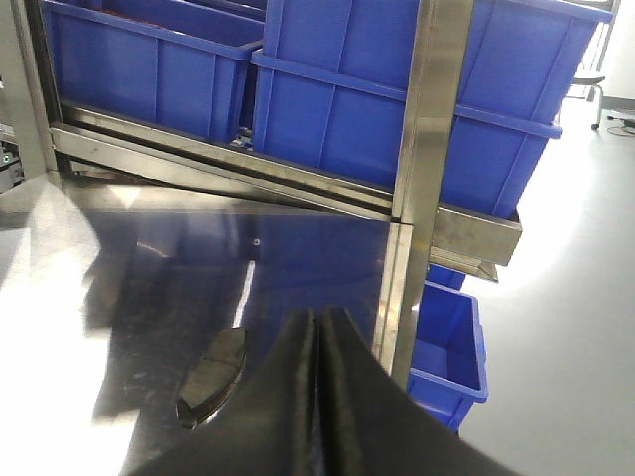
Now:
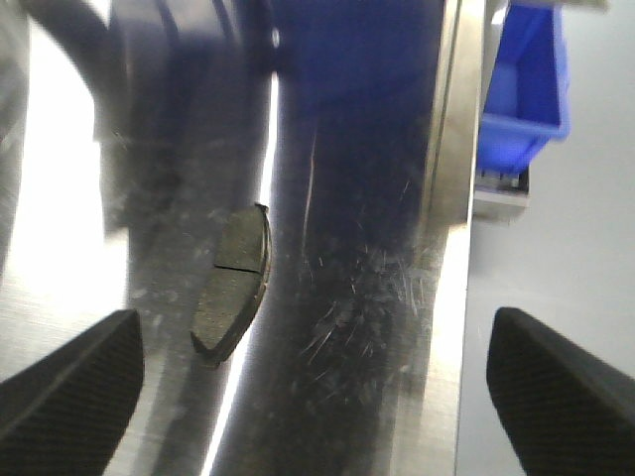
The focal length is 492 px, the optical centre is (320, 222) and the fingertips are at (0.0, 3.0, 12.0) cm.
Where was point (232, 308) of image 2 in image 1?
[214, 384]
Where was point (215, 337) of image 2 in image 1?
[197, 401]
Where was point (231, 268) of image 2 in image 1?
[218, 361]
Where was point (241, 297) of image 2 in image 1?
[222, 379]
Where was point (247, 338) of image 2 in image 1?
[220, 412]
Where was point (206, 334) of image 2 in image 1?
[191, 398]
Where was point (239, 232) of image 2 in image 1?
[227, 340]
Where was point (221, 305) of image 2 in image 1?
[206, 382]
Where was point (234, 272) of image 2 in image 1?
[220, 363]
